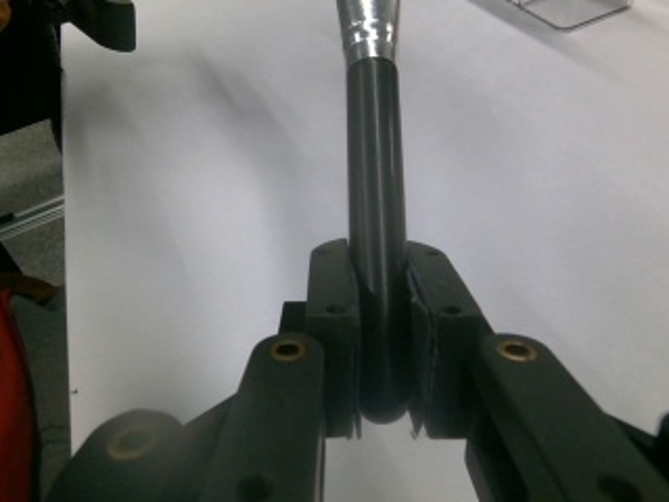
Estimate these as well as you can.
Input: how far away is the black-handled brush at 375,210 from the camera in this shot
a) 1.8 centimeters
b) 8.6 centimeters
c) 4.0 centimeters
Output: b) 8.6 centimeters
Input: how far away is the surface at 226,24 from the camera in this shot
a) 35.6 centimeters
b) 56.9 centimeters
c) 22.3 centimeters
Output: a) 35.6 centimeters
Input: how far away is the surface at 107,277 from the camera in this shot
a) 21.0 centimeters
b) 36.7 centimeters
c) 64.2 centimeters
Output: a) 21.0 centimeters
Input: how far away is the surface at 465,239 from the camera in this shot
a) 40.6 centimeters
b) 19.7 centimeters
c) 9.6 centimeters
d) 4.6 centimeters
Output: b) 19.7 centimeters
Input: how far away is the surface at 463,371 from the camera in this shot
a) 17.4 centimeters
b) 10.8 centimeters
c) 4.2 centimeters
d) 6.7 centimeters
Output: d) 6.7 centimeters
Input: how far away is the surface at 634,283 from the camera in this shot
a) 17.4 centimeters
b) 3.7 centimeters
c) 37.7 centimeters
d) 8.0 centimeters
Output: a) 17.4 centimeters
